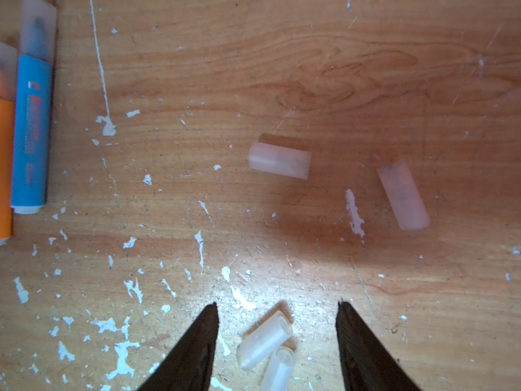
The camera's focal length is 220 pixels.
Q: If horizontal pixel positions are counted from the image's right edge, is the pen cap @ x=38, y=18's value smaller or larger than the gripper's?
a: larger
b: smaller
A: a
Q: Suppose the image is cut in two down the middle and only the left piece is saved. Is the pen cap @ x=38, y=18 in the saved piece?
a: yes
b: no
A: a
Q: Suppose the image is a map with north at the bottom. Is the pen cap @ x=38, y=18 north of the blue pen @ x=32, y=120?
a: yes
b: no
A: b
